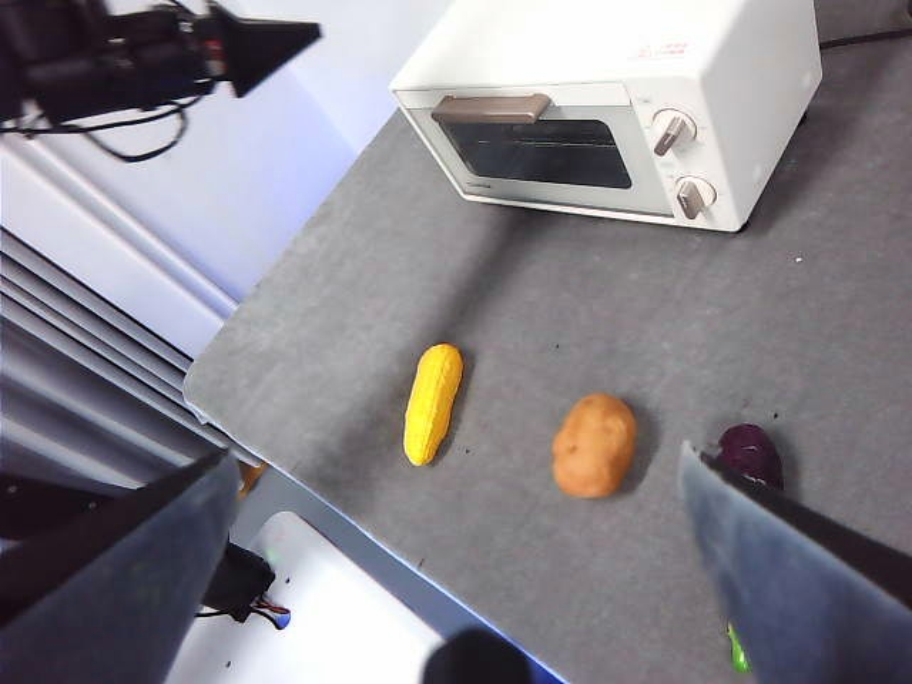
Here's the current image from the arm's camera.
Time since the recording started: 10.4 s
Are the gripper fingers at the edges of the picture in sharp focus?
No, the gripper fingers close to the camera look blurry.
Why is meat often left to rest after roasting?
So it keeps its juices when cut
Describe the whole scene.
A gripper is held over a grey table with a white toaster oven near the back. A yellow corn cob, a brownish-orange potato and a dark purple vegetable lie on the table, with the purple one partly hidden by a gripper finger. Part of another robot arm or similar black device shows at the upper left.
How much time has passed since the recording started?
10.4 seconds
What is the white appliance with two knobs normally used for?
Toasting or baking food
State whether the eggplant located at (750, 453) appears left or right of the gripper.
Right, I think.
